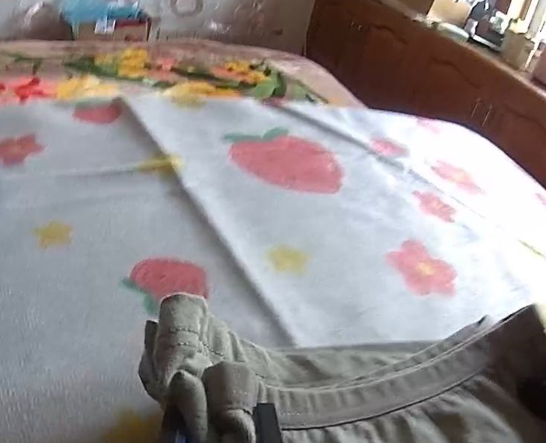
The surface at (311, 144) vs the surface at (447, 412), which is nearer the lens?
Options: the surface at (447, 412) | the surface at (311, 144)

the surface at (447, 412)

Please report the distance between the lens and the surface at (178, 19).
Options: 182.9 centimetres | 831.6 centimetres | 390.0 centimetres

182.9 centimetres

How far away from the viewer does the surface at (419, 222) sit?
Options: 28.2 centimetres | 14.1 centimetres

28.2 centimetres

please estimate depth for the surface at (478, 63)
Options: 29.2 centimetres | 64.2 centimetres | 13.3 centimetres | 141.1 centimetres

141.1 centimetres

